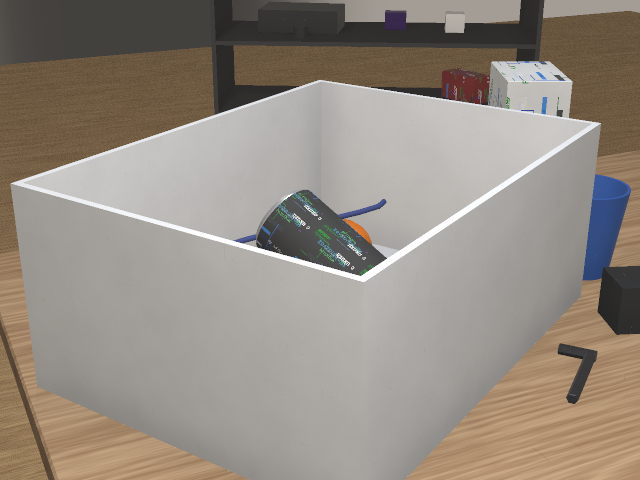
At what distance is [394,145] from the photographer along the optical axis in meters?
0.956

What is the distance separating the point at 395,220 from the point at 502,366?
0.269 metres

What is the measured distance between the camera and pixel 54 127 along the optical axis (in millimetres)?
3894

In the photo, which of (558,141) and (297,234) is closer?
(297,234)

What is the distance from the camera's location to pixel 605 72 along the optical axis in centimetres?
486.0

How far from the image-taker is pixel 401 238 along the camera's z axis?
3.240ft

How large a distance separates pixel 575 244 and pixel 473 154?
0.133m

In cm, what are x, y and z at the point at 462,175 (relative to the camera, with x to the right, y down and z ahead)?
(13.9, -6.3, 92.3)

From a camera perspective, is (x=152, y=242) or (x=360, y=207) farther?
(x=360, y=207)

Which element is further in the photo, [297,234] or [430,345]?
[297,234]

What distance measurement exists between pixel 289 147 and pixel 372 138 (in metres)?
0.086

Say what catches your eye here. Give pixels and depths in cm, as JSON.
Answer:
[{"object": "hex key", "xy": [582, 370], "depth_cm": 75.5}]

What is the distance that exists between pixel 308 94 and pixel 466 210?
375 mm

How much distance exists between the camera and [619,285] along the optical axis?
2.682ft

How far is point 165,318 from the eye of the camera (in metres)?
0.634

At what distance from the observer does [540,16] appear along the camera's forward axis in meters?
2.435

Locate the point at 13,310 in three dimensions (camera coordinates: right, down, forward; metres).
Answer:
(-0.283, 0.065, 0.871)

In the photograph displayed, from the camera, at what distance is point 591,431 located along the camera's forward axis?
0.691 meters
